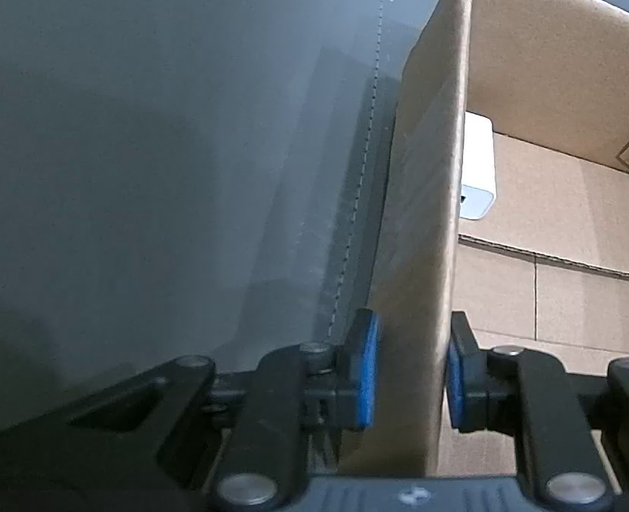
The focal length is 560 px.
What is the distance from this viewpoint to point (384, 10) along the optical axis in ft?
0.76

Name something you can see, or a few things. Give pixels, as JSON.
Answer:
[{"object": "grey desk mat", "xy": [117, 65]}, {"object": "cardboard box", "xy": [569, 216]}]

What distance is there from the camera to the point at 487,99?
8.23 inches

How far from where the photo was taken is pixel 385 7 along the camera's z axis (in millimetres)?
232

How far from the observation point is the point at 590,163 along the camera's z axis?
8.87 inches

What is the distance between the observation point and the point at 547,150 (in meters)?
0.22

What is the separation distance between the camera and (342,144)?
8.22 inches

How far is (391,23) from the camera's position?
0.755 ft
